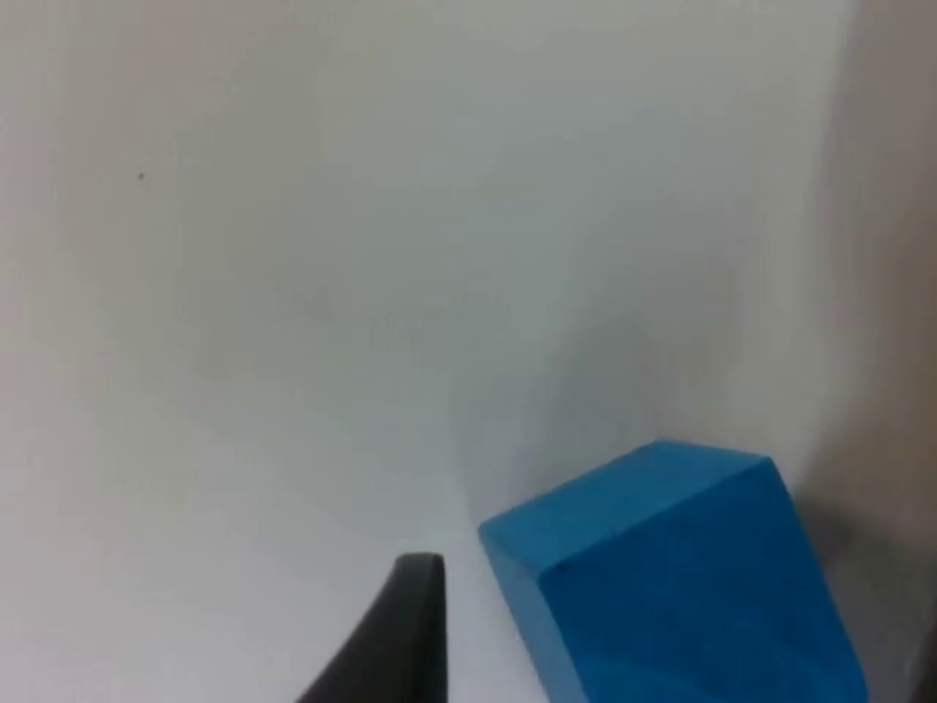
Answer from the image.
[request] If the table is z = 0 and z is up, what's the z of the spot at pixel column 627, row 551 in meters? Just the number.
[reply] 0.048
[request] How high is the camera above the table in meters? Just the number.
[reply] 0.197
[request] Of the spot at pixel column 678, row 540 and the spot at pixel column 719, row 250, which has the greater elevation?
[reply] spot at pixel column 678, row 540
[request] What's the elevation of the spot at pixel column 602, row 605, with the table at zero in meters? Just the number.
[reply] 0.048
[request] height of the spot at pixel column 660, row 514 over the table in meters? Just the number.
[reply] 0.048
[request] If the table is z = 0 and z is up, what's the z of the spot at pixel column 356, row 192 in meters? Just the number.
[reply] 0.000
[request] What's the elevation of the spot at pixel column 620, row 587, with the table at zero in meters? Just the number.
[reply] 0.048
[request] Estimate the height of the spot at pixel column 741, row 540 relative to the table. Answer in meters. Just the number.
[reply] 0.048
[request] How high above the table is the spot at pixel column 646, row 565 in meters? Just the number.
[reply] 0.048
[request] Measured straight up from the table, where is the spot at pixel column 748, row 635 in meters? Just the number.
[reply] 0.048
